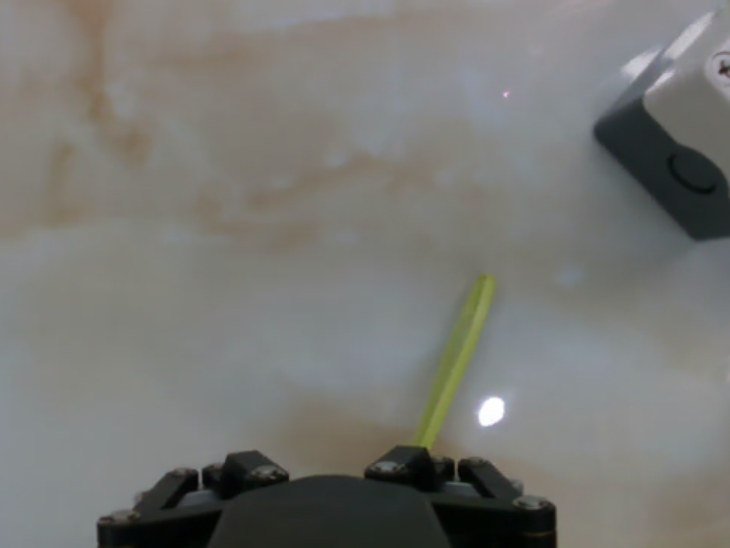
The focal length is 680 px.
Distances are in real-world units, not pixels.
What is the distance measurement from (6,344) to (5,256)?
0.119 ft

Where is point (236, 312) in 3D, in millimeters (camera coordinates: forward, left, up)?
(288, 54, -16)

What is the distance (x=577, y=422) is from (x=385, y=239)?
0.116 metres

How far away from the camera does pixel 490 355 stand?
30.3 centimetres

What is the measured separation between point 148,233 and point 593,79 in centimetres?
20.8

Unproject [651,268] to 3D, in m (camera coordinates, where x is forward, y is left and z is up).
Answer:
(0.315, -0.128, 0.002)

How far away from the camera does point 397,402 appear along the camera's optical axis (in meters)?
0.296

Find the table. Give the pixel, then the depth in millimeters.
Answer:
(219, 229), 289 millimeters

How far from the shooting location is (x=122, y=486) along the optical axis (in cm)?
27.8

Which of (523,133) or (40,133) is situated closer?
(40,133)

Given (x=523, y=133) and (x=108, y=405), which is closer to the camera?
(x=108, y=405)

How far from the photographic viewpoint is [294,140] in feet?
0.970

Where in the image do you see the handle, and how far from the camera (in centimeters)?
[453, 361], 29.5 centimeters

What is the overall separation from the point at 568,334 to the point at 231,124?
0.567 ft

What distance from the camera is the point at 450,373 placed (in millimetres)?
293

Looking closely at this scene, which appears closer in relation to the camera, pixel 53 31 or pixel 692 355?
pixel 53 31

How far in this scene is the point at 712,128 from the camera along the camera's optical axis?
250 millimetres

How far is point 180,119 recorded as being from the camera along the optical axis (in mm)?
289

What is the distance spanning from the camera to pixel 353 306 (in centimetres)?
29.5
